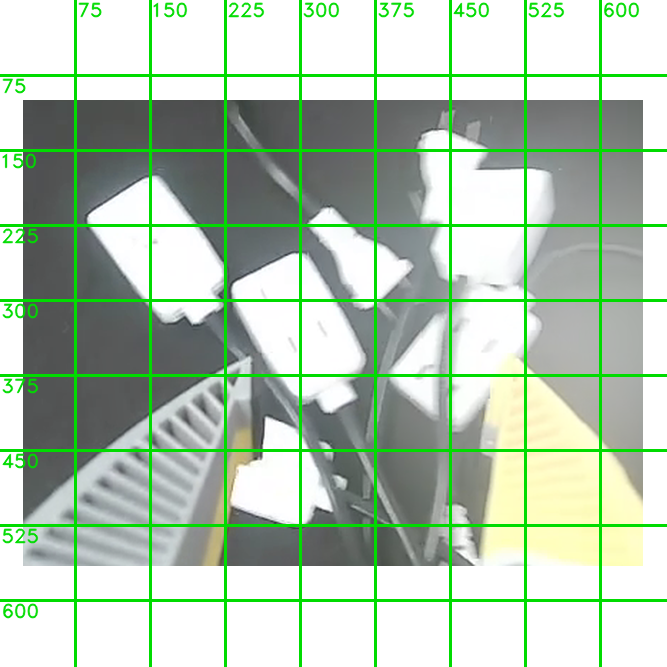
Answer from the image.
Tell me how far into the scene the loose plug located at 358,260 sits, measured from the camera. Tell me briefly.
The range from the camera to the loose plug located at 358,260 is 23.8 cm.
